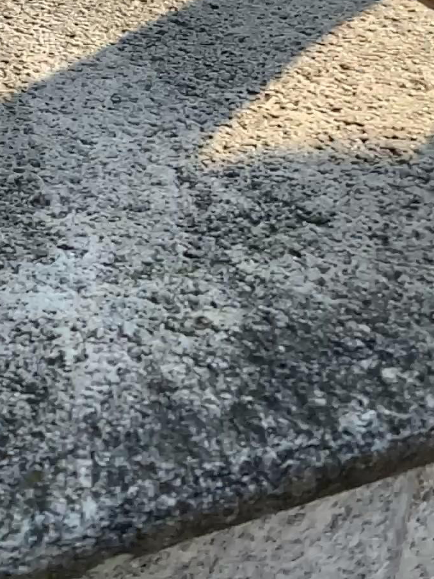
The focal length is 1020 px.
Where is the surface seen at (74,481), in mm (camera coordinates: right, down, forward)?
(-60, 80, 437)

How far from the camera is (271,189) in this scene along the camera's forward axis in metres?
0.60

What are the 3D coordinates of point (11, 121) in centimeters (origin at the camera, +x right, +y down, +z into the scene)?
(-13, -11, 65)

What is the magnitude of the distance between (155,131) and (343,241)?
0.51 feet

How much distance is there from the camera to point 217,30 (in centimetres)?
77

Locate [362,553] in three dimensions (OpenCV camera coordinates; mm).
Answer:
(97, 176, 732)

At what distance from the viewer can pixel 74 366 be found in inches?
19.1

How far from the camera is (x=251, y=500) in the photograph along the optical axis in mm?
456

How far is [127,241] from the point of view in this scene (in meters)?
0.56

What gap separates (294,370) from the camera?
1.61ft

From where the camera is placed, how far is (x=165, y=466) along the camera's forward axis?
444mm

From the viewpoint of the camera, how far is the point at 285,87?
2.29ft

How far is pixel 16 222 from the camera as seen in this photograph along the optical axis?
57cm
